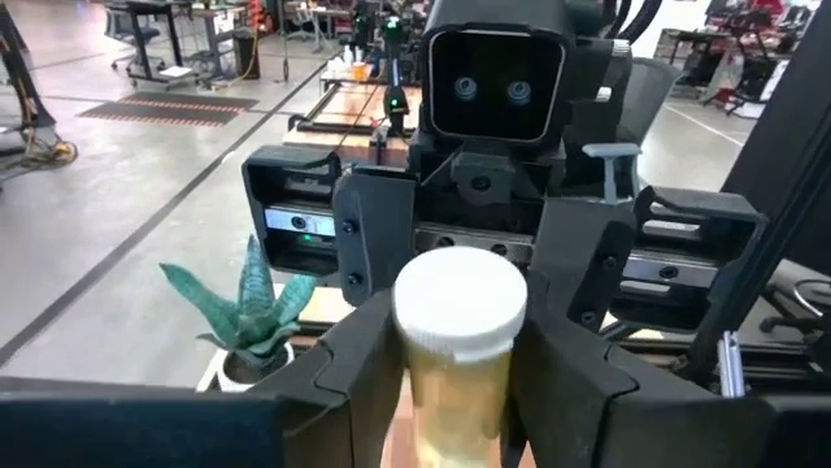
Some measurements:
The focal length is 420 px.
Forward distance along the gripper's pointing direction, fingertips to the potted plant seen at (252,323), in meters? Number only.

0.327

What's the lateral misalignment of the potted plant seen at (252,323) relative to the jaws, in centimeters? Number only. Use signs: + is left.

20.4

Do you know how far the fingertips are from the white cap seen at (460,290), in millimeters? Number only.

17

